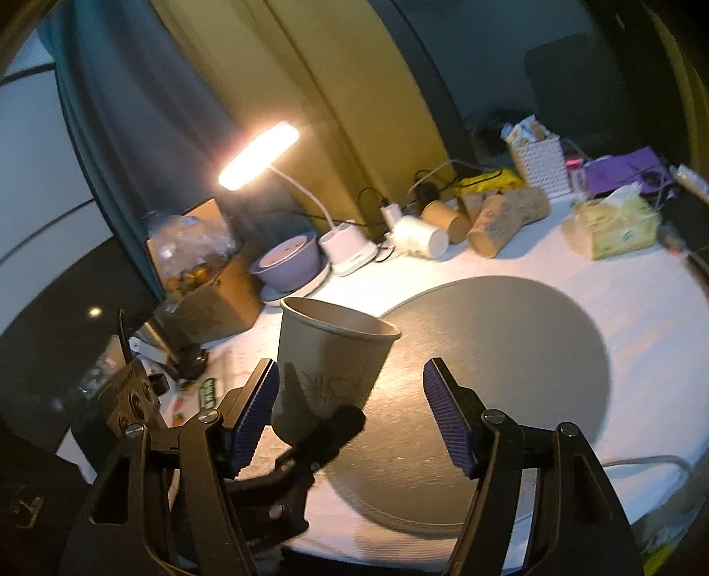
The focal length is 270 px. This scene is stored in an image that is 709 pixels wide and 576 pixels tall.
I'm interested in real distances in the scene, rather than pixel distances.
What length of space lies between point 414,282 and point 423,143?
29.2 cm

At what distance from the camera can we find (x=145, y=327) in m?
0.444

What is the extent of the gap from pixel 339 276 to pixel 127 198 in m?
0.631

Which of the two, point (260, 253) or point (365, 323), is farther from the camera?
point (260, 253)

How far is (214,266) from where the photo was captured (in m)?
0.545

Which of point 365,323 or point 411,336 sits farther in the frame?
point 411,336

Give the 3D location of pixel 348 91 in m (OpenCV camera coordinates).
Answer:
(-0.005, -0.378, 0.421)

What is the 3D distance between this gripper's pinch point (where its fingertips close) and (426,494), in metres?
0.138

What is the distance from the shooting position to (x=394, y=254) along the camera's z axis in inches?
21.09

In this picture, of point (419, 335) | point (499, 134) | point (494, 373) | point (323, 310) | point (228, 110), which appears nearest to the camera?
point (323, 310)

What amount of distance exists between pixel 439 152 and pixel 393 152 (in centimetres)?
9.7

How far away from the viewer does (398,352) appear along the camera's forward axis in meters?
0.312

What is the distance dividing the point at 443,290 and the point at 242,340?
0.395 metres

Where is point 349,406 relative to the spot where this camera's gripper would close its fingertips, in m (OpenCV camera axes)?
(-0.002, 0.025, 0.005)

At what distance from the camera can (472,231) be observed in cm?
36.3

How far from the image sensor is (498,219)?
1.136 ft

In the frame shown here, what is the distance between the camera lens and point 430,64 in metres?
0.419

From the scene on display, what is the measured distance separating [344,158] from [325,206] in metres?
0.112

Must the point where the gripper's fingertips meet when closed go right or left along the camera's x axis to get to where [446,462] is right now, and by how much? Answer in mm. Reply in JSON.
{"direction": "right", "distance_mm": 75}

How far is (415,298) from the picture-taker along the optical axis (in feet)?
1.250

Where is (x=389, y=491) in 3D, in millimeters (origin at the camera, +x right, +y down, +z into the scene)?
(31, 165, 177)

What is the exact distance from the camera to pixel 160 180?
54.7 cm

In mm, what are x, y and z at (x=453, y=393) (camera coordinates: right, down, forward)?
(36, 36, 86)

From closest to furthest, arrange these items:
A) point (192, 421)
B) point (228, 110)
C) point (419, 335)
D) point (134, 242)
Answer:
point (192, 421)
point (419, 335)
point (228, 110)
point (134, 242)

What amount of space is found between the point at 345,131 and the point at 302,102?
0.105m

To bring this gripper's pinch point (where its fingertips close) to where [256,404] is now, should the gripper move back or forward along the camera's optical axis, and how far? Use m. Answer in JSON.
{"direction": "back", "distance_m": 0.043}

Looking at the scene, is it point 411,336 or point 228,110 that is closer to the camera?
point 411,336
